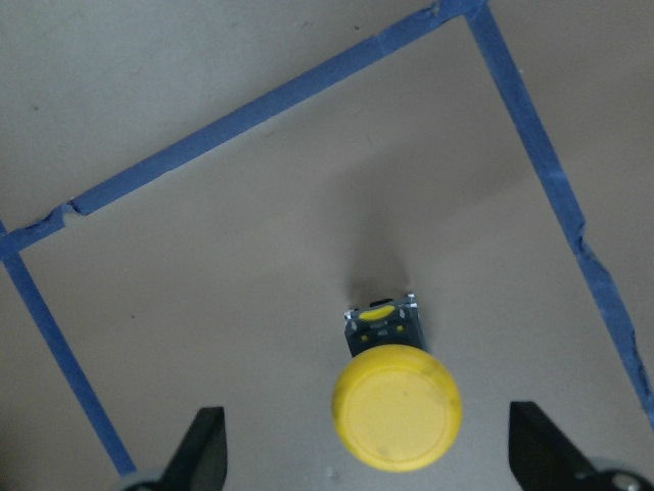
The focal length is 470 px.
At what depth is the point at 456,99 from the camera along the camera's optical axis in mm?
200

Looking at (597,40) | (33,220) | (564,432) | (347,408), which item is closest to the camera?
(347,408)

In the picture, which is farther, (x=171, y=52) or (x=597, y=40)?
(x=171, y=52)

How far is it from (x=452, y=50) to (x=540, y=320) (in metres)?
0.12

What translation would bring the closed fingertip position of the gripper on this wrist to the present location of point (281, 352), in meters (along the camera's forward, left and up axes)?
(0.066, 0.035, 0.008)

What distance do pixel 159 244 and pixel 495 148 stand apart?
159 millimetres

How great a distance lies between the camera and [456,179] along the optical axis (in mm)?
205

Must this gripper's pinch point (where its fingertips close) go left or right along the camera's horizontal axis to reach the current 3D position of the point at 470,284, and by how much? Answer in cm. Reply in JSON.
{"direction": "right", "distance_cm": 5.1}

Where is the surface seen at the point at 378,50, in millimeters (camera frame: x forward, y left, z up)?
(202, -21, 84)

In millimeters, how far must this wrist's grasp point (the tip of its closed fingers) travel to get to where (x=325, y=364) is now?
65

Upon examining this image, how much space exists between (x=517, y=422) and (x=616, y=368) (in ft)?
0.32

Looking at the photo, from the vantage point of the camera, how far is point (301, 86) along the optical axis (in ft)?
0.68

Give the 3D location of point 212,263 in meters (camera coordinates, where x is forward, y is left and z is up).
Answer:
(0.225, 0.055, -0.008)

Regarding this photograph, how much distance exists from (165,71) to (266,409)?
16.6 cm

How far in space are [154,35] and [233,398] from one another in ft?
0.57

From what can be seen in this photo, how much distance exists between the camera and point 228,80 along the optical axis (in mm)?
212

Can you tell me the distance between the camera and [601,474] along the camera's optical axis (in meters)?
0.11

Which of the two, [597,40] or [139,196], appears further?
[139,196]

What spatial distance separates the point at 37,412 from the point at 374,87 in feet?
0.78

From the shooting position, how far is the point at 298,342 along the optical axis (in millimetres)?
224

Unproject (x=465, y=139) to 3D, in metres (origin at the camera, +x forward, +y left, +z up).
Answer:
(0.202, -0.058, 0.046)

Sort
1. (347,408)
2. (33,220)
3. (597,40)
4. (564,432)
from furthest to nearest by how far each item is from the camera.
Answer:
1. (33,220)
2. (564,432)
3. (597,40)
4. (347,408)

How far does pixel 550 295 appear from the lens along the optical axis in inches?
8.11

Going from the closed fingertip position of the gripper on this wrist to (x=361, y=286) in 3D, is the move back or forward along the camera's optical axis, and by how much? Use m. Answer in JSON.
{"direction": "forward", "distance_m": 0.056}

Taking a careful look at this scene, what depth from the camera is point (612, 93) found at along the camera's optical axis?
192 mm

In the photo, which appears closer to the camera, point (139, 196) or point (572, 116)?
point (572, 116)

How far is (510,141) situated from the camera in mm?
200
